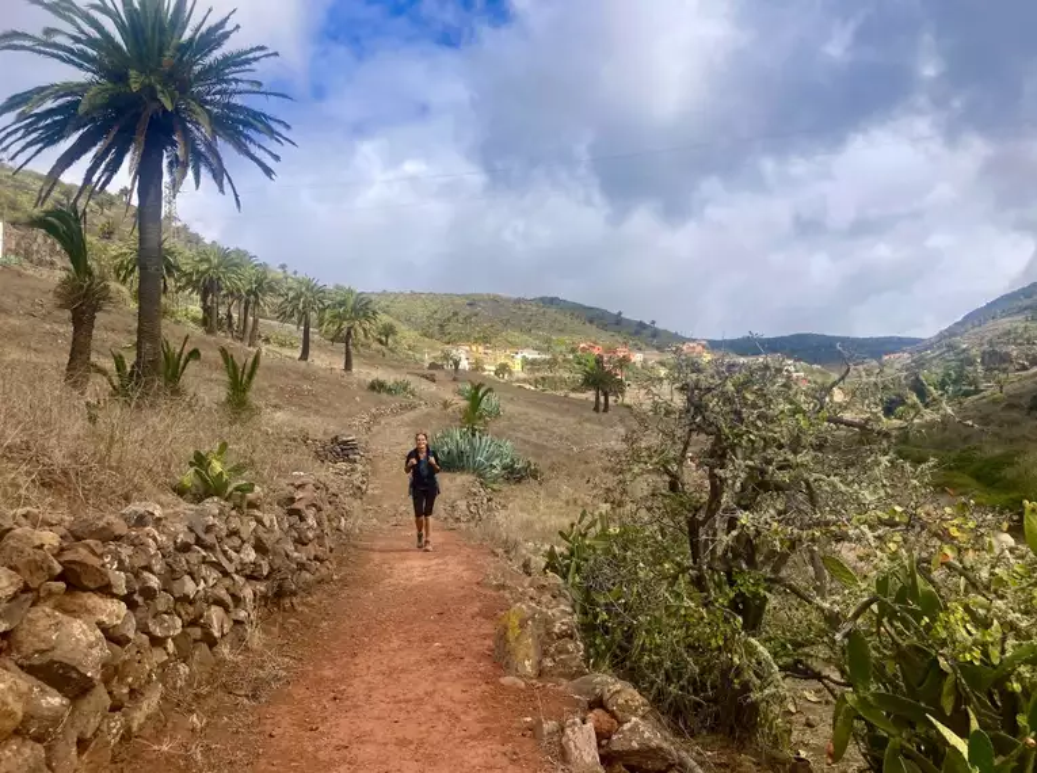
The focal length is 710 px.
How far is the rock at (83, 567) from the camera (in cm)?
380.3
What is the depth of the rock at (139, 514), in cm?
485.2
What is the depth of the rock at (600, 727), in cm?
481.2
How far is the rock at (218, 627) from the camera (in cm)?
522.9
